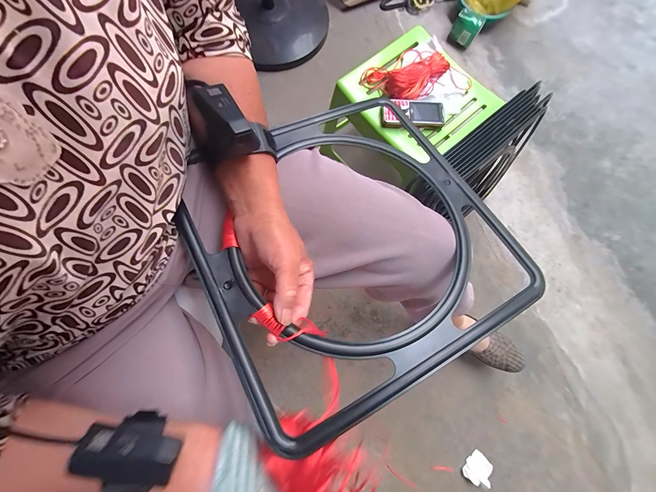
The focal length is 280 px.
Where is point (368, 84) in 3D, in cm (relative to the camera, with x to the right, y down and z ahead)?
(8.7, -34.9, 61.4)

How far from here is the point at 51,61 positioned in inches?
6.05

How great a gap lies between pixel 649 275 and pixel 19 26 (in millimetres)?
1248

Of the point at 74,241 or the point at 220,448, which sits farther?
the point at 220,448

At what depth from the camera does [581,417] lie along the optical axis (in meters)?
0.711

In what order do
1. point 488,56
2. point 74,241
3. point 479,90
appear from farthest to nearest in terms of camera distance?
point 488,56
point 479,90
point 74,241

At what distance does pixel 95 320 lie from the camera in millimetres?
256

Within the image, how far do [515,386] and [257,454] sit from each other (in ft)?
2.347

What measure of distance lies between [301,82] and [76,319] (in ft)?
3.016

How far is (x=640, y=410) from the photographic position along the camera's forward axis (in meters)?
0.736

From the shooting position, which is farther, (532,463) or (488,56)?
(488,56)

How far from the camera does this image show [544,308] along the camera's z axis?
0.772m

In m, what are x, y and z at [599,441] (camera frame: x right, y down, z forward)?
(0.667, 0.480, 0.700)

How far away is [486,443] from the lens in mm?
686

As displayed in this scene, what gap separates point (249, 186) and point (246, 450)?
24.9 centimetres

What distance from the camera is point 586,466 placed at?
27.01 inches

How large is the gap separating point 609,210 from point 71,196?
122.5cm

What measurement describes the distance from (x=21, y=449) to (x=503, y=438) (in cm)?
87.0

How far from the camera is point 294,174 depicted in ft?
1.092

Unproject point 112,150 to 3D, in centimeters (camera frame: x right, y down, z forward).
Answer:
(-14.6, -6.5, 19.3)

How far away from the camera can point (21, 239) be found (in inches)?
6.62

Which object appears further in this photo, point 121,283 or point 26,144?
point 121,283

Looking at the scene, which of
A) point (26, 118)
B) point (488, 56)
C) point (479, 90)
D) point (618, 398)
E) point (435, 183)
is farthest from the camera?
point (488, 56)
